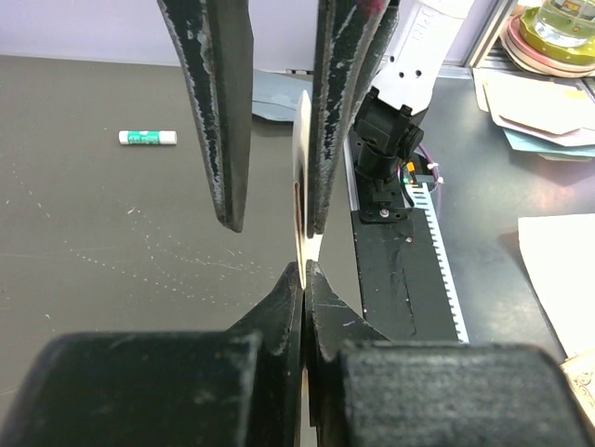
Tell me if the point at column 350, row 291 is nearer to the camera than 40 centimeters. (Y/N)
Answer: N
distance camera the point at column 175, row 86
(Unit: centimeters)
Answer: 64.4
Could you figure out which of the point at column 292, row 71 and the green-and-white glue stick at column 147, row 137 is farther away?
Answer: point at column 292, row 71
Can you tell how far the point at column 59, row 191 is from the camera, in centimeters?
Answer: 50.6
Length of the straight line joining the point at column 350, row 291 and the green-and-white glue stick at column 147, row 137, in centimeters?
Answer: 37.9
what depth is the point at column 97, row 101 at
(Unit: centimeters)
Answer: 60.4
